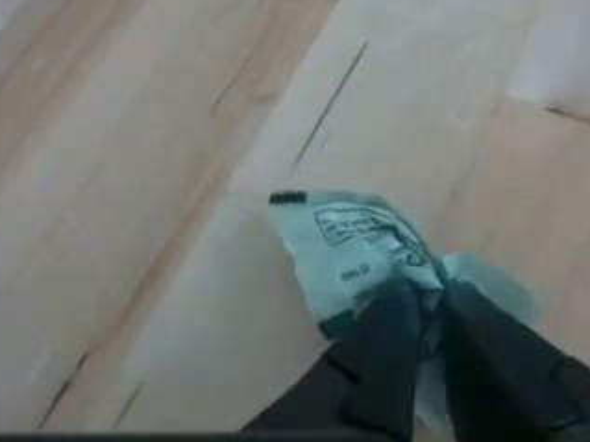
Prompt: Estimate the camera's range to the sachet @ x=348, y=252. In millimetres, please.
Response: 112 mm

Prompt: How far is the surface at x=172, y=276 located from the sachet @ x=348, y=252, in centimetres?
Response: 3.5 cm

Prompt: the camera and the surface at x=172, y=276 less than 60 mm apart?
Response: no

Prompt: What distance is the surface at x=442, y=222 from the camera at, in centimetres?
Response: 11.9 cm

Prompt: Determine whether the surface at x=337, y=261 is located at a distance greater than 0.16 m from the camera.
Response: no

